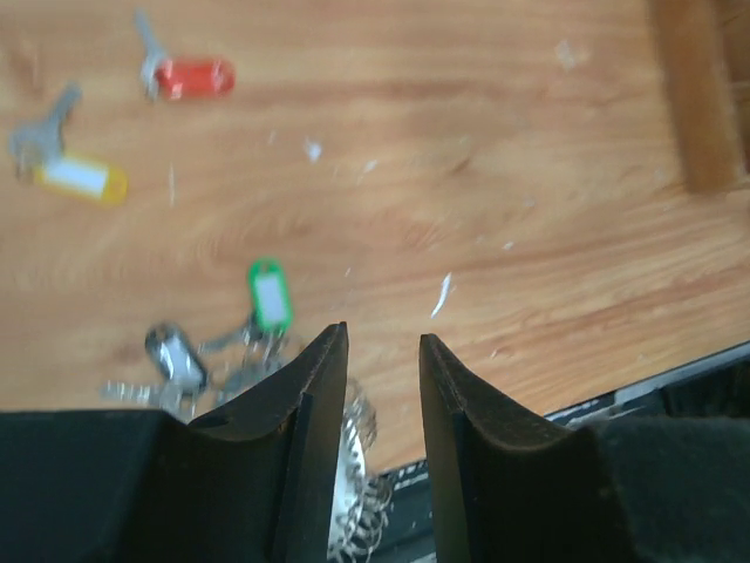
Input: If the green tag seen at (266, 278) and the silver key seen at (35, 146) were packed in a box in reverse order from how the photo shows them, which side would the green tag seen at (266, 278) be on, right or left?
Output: left
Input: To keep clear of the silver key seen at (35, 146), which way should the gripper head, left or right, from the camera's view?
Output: right
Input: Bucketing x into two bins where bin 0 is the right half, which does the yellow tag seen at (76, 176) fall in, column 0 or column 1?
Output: column 1
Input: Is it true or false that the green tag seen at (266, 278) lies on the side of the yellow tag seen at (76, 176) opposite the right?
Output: false
